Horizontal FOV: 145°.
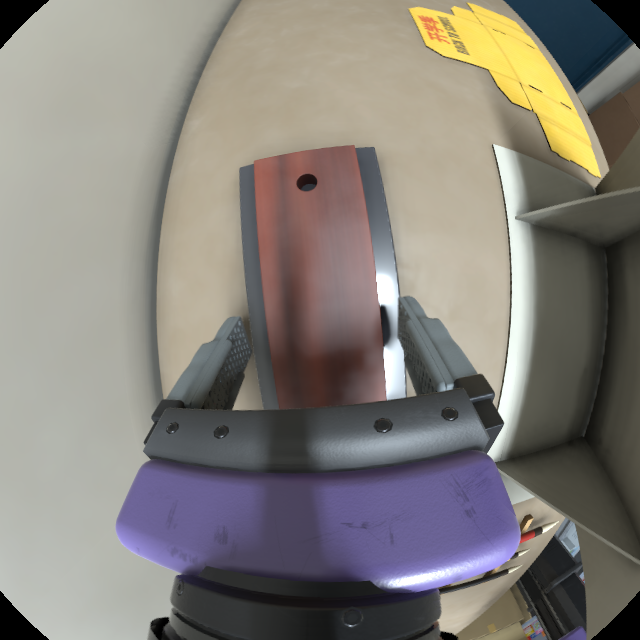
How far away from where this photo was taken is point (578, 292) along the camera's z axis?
174 millimetres

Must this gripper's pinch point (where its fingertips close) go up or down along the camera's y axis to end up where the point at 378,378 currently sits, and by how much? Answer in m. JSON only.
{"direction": "down", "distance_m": 0.037}

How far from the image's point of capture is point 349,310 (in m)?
0.170

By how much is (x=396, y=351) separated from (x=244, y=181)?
18.9cm

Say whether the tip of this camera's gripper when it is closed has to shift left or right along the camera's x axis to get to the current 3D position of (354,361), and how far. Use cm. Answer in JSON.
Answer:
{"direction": "right", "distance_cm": 2.4}

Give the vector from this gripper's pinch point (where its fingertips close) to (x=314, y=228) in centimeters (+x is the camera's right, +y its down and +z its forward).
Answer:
(-0.4, -6.8, 1.5)

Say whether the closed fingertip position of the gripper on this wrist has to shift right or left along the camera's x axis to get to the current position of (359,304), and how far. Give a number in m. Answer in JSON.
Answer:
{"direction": "right", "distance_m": 0.027}

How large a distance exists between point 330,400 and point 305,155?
18.5 cm

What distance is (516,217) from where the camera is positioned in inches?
6.91

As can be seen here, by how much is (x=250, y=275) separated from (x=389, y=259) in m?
0.109

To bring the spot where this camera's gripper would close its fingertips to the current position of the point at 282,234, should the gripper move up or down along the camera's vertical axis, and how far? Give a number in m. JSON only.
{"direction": "up", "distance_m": 0.064}

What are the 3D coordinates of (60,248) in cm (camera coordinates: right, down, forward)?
(-18.5, -5.1, 10.6)

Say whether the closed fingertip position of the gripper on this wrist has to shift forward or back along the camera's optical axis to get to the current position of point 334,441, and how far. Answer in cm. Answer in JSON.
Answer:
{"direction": "back", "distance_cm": 9.8}

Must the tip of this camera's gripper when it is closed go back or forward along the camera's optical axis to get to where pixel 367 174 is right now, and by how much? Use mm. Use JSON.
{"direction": "forward", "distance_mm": 26}

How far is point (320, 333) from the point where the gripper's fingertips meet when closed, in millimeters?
20

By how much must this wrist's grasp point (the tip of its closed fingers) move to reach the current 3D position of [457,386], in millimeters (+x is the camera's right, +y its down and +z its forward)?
(46, 18, -79)

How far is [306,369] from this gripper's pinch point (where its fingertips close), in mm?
39

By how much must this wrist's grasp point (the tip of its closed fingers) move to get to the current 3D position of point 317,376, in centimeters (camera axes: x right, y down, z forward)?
(-0.2, 3.6, 2.2)

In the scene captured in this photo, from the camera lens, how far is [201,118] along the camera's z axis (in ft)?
0.649

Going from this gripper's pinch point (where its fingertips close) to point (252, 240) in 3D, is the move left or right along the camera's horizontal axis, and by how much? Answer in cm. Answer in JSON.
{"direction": "left", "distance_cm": 5.4}
